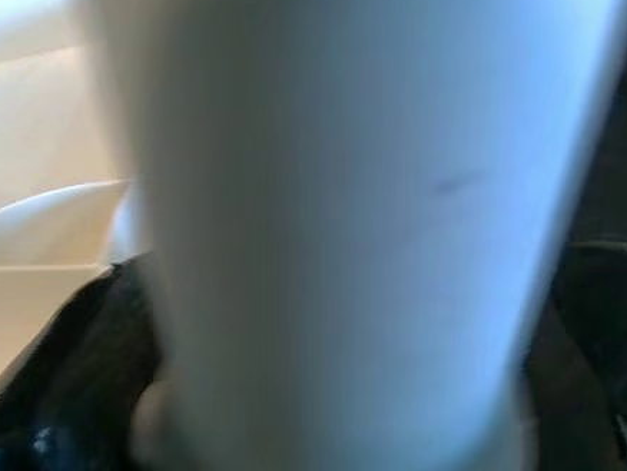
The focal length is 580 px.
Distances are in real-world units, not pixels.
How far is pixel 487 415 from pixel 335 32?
0.169 feet

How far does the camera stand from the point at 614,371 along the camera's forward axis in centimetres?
7.5

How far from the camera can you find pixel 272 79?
0.154 ft

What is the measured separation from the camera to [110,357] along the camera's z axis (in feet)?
0.230

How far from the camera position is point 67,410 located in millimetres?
65

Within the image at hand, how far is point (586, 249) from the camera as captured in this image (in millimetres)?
77

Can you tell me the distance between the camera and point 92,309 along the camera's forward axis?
0.244 ft

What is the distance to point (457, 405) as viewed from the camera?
0.066 meters

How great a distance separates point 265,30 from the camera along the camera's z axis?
0.044m

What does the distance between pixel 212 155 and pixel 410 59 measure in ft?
0.066

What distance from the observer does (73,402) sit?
0.214 ft

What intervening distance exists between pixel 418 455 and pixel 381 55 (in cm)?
4.2

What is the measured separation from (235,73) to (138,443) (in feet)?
0.156

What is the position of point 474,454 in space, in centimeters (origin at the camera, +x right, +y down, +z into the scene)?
(1.9, 2.6, 7.0)

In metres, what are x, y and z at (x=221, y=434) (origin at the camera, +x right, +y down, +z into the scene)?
(-0.011, 0.023, 0.068)

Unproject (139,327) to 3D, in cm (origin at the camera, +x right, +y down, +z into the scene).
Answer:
(-2.1, 1.1, 7.3)
